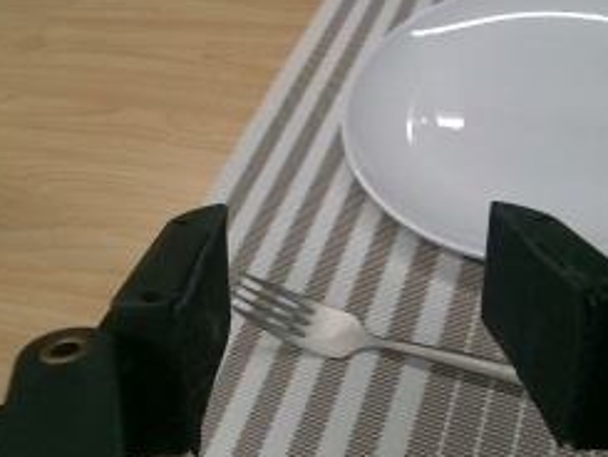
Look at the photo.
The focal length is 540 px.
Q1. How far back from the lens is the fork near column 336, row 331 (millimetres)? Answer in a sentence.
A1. From the lens, the fork near column 336, row 331 is about 245 millimetres away.

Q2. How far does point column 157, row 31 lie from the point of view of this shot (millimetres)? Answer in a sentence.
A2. Point column 157, row 31 is at a depth of 432 millimetres.

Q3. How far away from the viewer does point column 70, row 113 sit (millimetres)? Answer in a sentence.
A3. The range from the camera to point column 70, row 113 is 400 millimetres.

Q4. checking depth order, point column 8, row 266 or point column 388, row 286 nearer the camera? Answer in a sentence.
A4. In the comparison between point column 8, row 266 and point column 388, row 286, the closer to the camera is point column 388, row 286.

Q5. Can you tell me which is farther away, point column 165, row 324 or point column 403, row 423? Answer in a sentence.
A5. Between point column 165, row 324 and point column 403, row 423, the one lying at greater depth is point column 403, row 423.

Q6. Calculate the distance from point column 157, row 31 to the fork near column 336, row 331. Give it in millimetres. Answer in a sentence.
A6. The estimated distance from the fork near column 336, row 331 to point column 157, row 31 is 309 millimetres.

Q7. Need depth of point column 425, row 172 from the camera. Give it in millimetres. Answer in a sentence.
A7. Looking through the camera, point column 425, row 172 is about 279 millimetres away.

